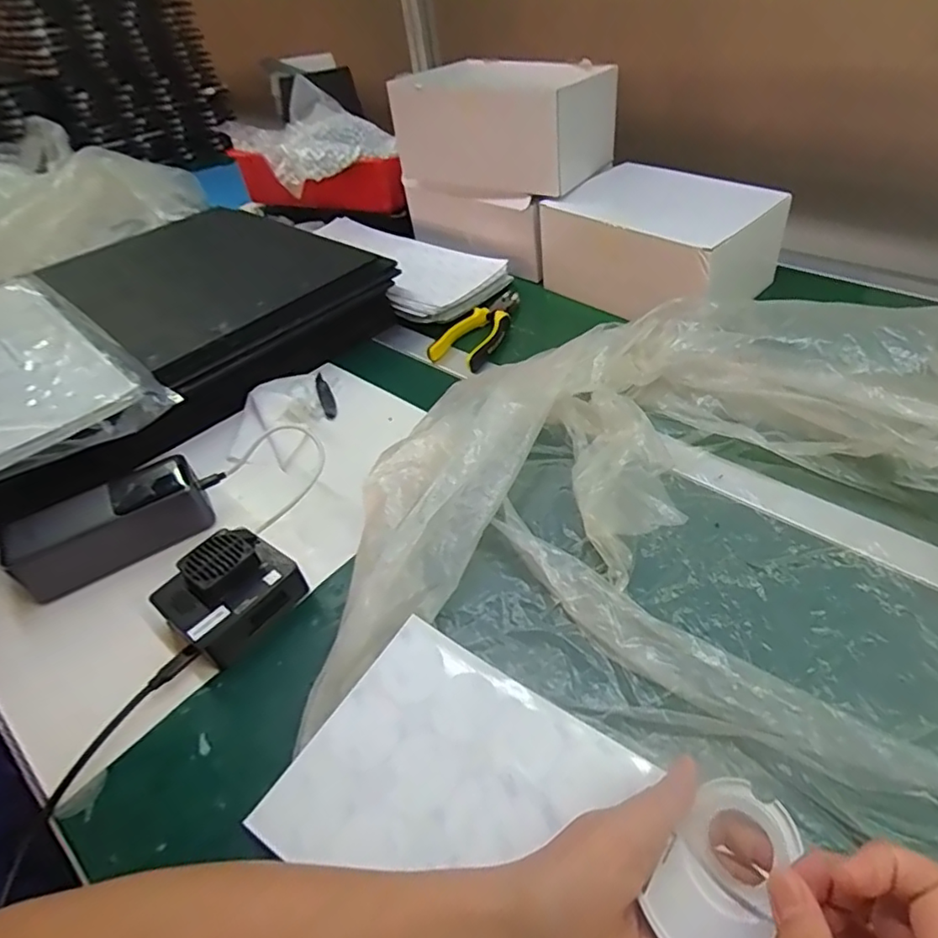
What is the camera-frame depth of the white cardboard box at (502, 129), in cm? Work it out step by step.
Edge pixels: (393, 126), (615, 130)
Real span across the view ≈ 30.4 cm
Apparent span = √((615 − 393)² + (130 − 126)²) = 222 px
Focal length ≈ 570 px
Depth = focal length × real span ÷ apparent span = 570 × 30.4 ÷ 222 = 78.1 cm
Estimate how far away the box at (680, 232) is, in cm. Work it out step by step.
Edge pixels: (539, 222), (776, 268)
Real span across the view ≈ 31.0 cm
Apparent span = √((776 − 539)² + (268 − 222)²) = 241 px
Depth = focal length × real span ÷ apparent span = 570 × 31.0 ÷ 241 = 73.3 cm
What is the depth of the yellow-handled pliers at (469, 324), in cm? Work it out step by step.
Edge pixels: (434, 363), (515, 290)
Real span across the view ≈ 13.5 cm
Apparent span = √((515 − 434)² + (363 − 290)²) = 109 px
Depth = focal length × real span ÷ apparent span = 570 × 13.5 ÷ 109 = 70.6 cm
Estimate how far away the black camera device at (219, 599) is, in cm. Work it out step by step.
Edge pixels: (179, 637), (276, 548)
Real span across the view ≈ 9.5 cm
Apparent span = √((276 − 179)² + (637 − 548)²) = 132 px
Depth = focal length × real span ÷ apparent span = 570 × 9.5 ÷ 132 = 41.0 cm
